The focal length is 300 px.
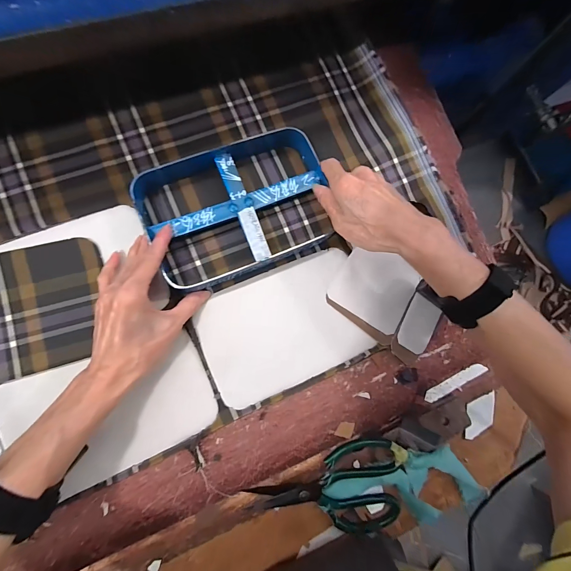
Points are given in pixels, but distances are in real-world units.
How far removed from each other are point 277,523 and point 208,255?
0.32m

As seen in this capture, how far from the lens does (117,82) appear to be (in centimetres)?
36.3

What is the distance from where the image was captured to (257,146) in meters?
0.37

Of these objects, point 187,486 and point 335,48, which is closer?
point 187,486

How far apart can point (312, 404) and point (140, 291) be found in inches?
8.64

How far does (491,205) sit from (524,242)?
0.24 m

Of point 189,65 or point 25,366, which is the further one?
point 189,65

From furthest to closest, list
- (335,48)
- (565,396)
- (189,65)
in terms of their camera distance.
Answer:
1. (335,48)
2. (189,65)
3. (565,396)

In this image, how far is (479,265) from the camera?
268 millimetres

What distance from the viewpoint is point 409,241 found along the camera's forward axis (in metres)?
0.27

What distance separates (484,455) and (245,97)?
1.803 feet

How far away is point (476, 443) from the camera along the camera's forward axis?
38.0 centimetres

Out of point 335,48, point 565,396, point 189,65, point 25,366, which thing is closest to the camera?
point 565,396

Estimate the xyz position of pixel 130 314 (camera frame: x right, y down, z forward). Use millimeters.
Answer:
(-137, 26, 261)

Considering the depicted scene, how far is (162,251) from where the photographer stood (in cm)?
29.3

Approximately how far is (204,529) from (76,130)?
483 millimetres

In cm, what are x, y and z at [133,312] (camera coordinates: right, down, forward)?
(-13.5, 2.4, 26.3)

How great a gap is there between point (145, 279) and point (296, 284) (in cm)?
16.3

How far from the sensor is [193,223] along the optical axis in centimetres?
32.3

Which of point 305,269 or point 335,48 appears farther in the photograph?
point 335,48

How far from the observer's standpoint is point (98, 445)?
0.30m

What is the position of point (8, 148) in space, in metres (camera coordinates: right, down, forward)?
(-0.320, -0.159, 0.342)

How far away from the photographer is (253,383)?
1.091 ft
